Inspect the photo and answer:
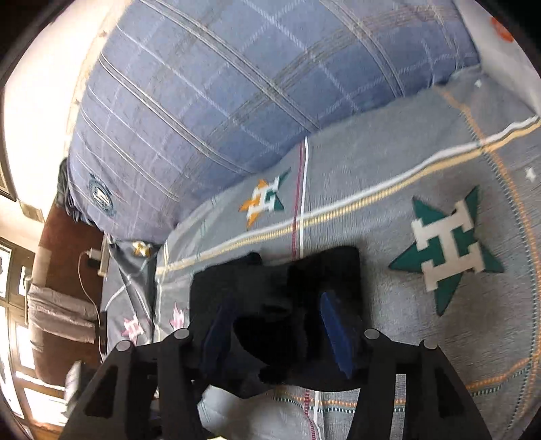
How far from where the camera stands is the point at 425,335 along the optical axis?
0.388 feet

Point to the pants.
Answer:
(277,291)

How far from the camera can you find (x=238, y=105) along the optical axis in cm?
26.5

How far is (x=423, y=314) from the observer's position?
126 millimetres

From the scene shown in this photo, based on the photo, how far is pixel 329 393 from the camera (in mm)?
156

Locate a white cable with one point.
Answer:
(79, 270)

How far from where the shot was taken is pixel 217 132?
30.6cm

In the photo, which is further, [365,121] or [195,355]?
[365,121]

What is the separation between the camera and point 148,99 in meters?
0.26

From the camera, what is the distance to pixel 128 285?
548 millimetres

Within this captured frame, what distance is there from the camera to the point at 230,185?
40.9cm

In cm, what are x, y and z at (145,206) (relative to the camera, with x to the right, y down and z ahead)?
(-33.9, -8.2, 47.3)

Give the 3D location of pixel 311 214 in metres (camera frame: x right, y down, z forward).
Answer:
(0.044, -0.027, 0.236)

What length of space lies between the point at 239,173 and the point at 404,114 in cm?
30.1

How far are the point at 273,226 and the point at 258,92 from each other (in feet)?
0.65

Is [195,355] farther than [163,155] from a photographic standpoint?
No

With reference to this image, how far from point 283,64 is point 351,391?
0.38m

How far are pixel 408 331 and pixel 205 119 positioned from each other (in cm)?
38.1
